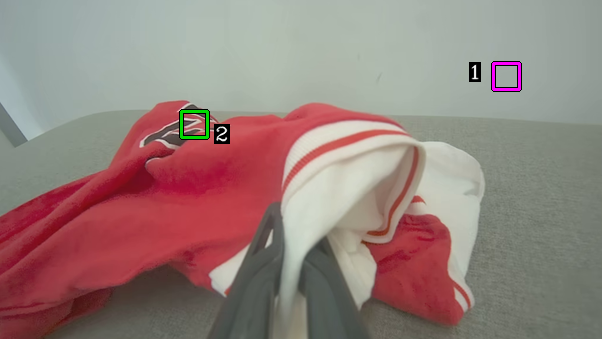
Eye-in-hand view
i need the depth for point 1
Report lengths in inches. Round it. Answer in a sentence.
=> I'd estimate 17 inches.
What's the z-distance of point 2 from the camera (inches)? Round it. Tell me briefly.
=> Maybe 8 inches.
